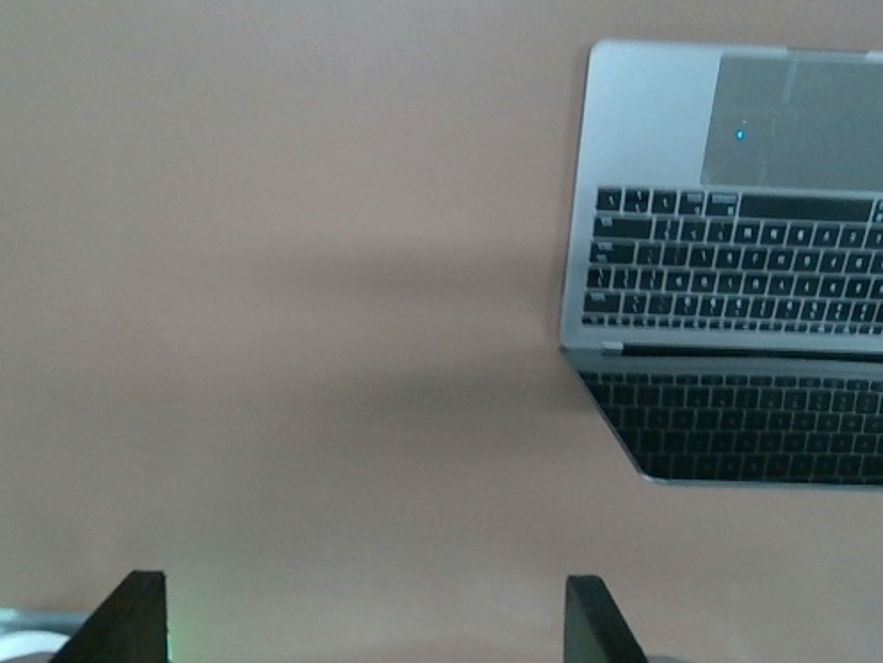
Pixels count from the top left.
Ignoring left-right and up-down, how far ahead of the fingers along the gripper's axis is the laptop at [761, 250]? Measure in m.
0.329 m or so.
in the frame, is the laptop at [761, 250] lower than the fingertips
No.
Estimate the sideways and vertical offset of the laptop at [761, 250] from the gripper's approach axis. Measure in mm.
You'd move 256 mm right and 89 mm up.
